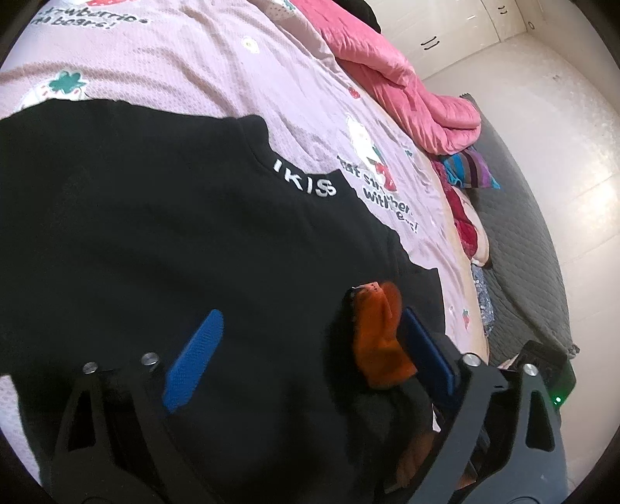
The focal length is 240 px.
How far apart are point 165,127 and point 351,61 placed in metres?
0.701

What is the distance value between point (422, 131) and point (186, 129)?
43.86 inches

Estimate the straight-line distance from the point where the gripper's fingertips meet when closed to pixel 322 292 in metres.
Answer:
0.059

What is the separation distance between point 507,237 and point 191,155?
1611 millimetres

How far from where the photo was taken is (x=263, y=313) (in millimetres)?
144

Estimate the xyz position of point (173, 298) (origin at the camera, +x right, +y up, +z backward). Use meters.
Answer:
(-0.071, -0.027, -0.108)

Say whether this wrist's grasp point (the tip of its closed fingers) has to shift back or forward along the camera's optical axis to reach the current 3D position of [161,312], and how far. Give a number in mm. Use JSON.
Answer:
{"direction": "back", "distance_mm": 31}

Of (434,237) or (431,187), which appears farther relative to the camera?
(431,187)

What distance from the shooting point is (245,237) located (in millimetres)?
152

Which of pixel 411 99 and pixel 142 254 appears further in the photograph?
pixel 411 99

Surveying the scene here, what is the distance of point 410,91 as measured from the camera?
31.76 inches

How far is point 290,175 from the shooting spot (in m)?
0.215

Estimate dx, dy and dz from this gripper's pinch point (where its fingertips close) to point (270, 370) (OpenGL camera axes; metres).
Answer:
(-0.024, -0.043, -0.004)

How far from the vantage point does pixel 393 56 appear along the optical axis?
0.605 metres

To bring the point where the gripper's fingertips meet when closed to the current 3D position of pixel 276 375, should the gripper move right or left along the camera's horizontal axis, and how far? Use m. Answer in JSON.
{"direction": "left", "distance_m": 0.021}

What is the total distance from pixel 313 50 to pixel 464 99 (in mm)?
1410

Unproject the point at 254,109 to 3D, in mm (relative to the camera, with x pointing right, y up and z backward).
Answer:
(-57, 141, -211)

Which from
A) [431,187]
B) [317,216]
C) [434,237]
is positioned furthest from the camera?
[431,187]

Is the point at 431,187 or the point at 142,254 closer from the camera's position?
the point at 142,254

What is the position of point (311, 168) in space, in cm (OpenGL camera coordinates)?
(0.2, 8.8, -25.7)

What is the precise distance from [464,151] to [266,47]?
144.7 centimetres

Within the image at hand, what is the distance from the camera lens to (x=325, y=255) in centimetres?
20.9

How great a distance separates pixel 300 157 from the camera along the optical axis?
250 mm

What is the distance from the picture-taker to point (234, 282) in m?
0.135

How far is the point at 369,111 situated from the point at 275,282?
1.906 feet

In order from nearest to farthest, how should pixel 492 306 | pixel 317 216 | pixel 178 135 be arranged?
pixel 178 135
pixel 317 216
pixel 492 306

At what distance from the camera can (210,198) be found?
5.59 inches
